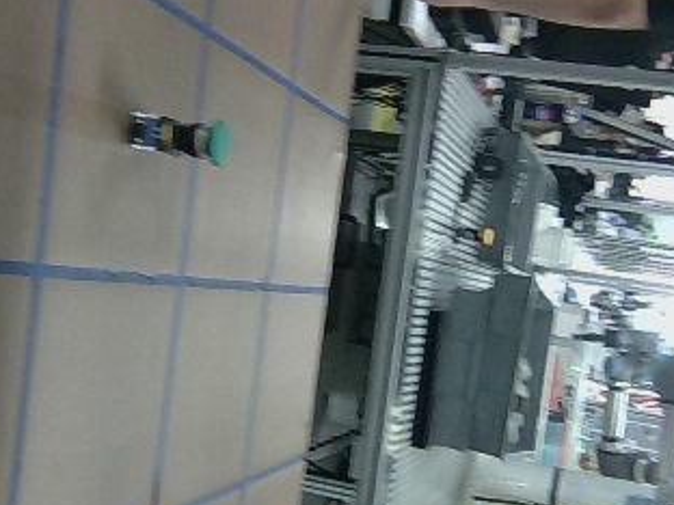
[request] Pixel (x=290, y=102) to pixel (x=70, y=482), how far (inches)? Answer in JSON.
[reply] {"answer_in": 20.1}
[request] depth of pixel (x=70, y=482)
(in inches) Answer in JSON.
[reply] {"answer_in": 31.7}
[request] Work out how far pixel (x=331, y=197) is from the camera's viewpoint. (in inches) Answer in JSON.
[reply] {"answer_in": 51.4}
[request] Compute the depth of pixel (x=297, y=449) in camera coordinates. (in inches) Answer in JSON.
[reply] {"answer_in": 51.0}
[request] How far back from the lens is pixel (x=147, y=165) (inches)? Answer in JSON.
[reply] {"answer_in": 33.9}
